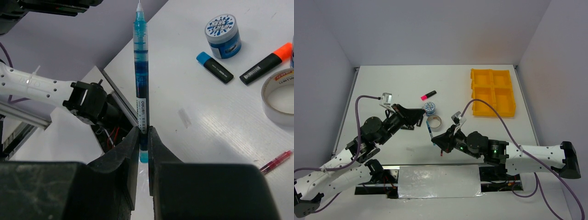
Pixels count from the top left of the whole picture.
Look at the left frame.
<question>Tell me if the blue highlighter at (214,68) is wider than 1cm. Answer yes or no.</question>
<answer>yes</answer>
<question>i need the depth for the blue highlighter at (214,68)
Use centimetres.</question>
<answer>roughly 39.7cm</answer>
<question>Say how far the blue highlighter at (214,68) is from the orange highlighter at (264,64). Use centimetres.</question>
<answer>roughly 9.4cm</answer>
